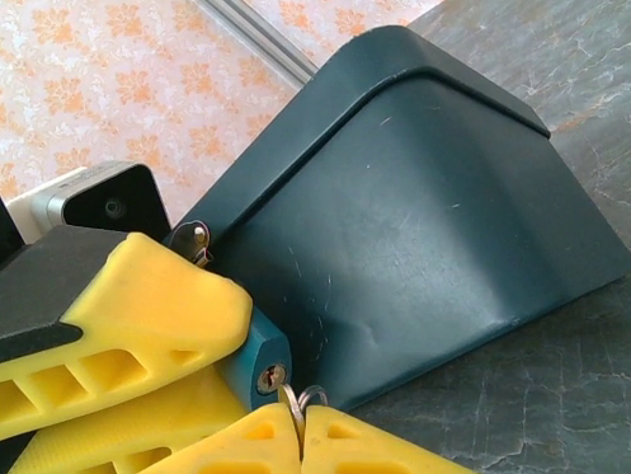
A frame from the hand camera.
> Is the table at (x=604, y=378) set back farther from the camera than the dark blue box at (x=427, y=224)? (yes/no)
Yes.
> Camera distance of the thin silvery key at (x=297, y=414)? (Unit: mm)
Depth: 86 mm.
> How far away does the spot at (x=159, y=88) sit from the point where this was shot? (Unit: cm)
Approximately 71.7 cm.
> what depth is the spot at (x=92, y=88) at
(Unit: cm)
Looks like 67.3 cm.
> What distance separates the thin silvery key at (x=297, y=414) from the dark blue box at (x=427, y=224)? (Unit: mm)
~49 mm
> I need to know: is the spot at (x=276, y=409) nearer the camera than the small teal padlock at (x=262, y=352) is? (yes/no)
Yes.
